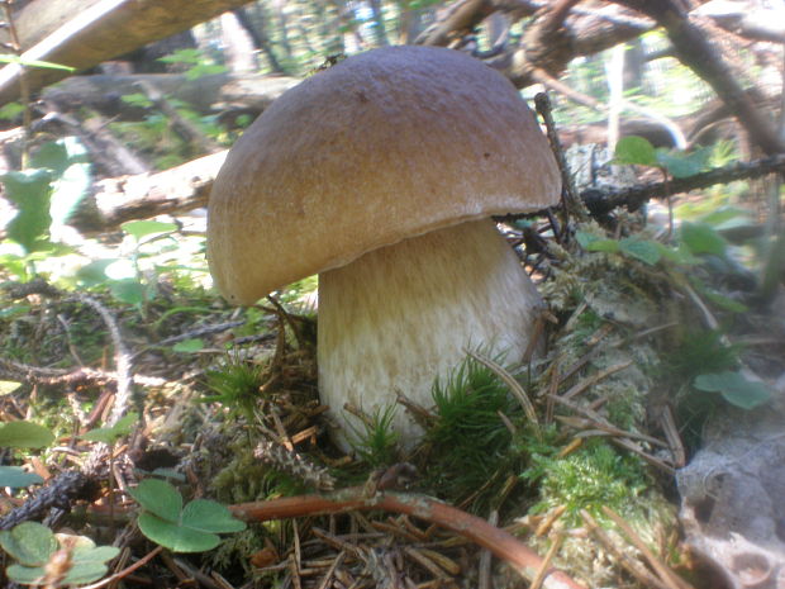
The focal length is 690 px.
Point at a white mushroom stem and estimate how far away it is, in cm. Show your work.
Location: (419, 318)
Endpoints: (320, 379), (515, 257)
Span in the image = √((515 − 320)² + (379 − 257)²) = 230 px
Actual span ≈ 6.9 cm
Depth = focal length × actual span / span in the image = 690 × 6.9 / 230 = 20.7 cm
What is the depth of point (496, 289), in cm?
21.5
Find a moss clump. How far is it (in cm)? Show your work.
Location: (471, 436)
Endpoints: (462, 502), (477, 362)
Span in the image = √((477 − 462)² + (502 − 362)²) = 141 px
Actual span ≈ 3.8 cm
Depth = focal length × actual span / span in the image = 690 × 3.8 / 141 = 18.6 cm
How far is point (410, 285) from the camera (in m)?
0.207
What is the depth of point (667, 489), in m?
0.163
